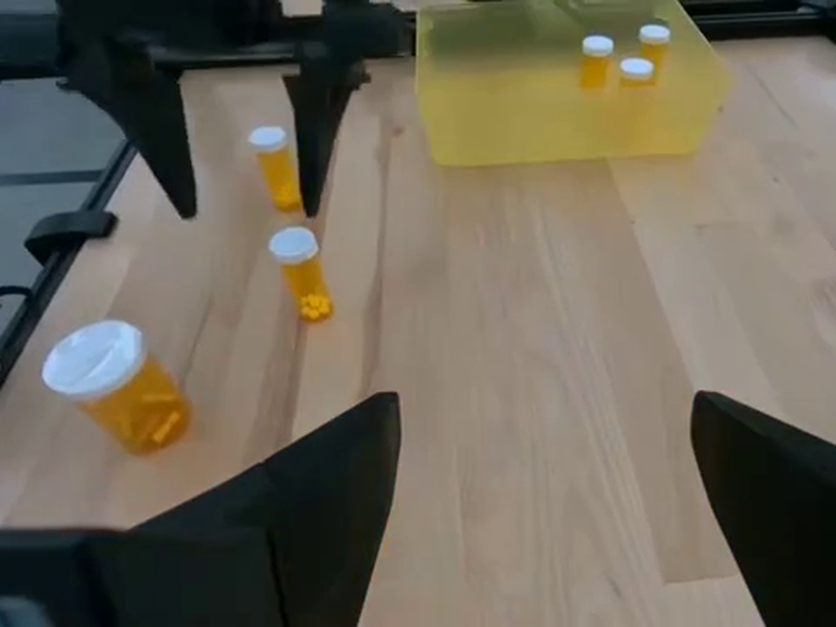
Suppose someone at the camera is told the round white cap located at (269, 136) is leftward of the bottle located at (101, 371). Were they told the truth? no
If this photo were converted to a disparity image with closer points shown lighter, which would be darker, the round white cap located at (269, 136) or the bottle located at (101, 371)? the round white cap
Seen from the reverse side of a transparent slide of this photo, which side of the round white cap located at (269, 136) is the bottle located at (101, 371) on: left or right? right
